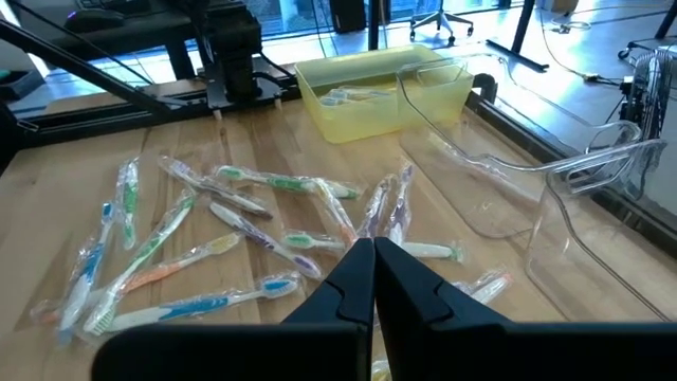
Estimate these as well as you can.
Question: the spot at (271, 24) vs the spot at (444, 303), which is further away
Answer: The spot at (271, 24).

Question: the spot at (578, 288) vs the spot at (519, 21), which is further away
Answer: The spot at (519, 21).

Question: the spot at (243, 108) vs the spot at (569, 167), which is further away
Answer: The spot at (243, 108).

Question: Can you tell how far the spot at (255, 73) is from the camera (cm)?
Answer: 57.9 centimeters.

Question: The spot at (444, 303) is how far from the spot at (255, 73) (cm)?
Answer: 58.6 centimeters.

